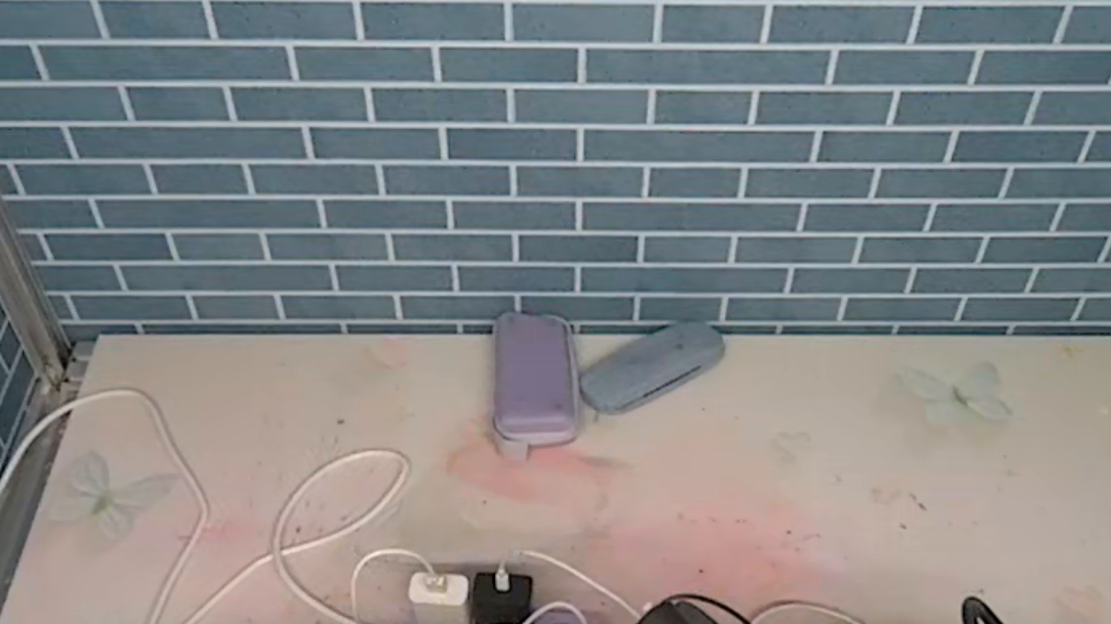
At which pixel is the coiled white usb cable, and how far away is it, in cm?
(431, 574), 92.5 cm
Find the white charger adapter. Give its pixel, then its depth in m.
(442, 600), 0.939 m
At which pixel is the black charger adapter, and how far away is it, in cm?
(494, 607), 95.0 cm
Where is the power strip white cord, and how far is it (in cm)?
(174, 618), 101.7 cm
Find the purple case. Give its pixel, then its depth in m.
(536, 381), 1.176 m
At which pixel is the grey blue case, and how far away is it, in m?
(669, 357), 1.198 m
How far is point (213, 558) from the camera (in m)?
1.06
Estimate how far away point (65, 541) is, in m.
1.09
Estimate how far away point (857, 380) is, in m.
1.22
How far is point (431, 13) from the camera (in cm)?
98.1
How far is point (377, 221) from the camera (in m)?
1.14
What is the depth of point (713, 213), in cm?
113.8
